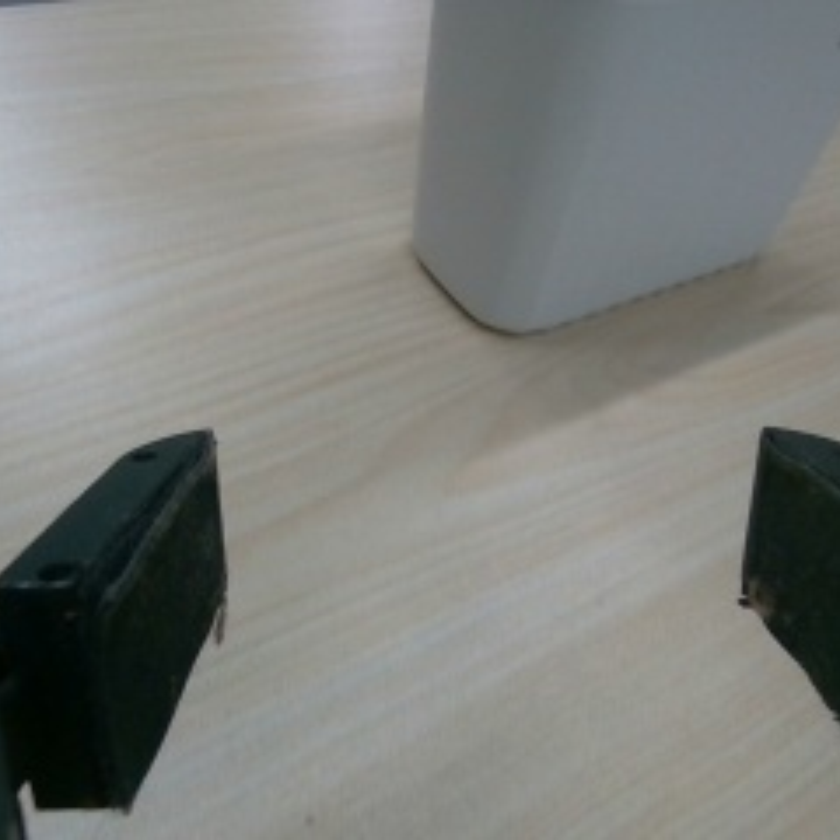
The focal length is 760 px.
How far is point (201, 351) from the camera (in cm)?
23.4
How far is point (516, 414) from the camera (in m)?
0.23
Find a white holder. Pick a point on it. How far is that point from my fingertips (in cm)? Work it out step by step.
Where the fingertips would meet: at (491, 470), depth: about 11.4 cm
White holder: at (642, 148), depth: about 21.6 cm
Forward = object depth - fingertip depth = 21.6 - 11.4 = 10.2 cm
Right of the fingertips: about 5.2 cm
Down from the fingertips: about -8.5 cm
Total distance = sqrt(forward^2 + right^2 + down^2) = sqrt(10.2^2 + 5.2^2 + (-8.5)^2) = 14.3 cm
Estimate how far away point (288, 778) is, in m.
0.16
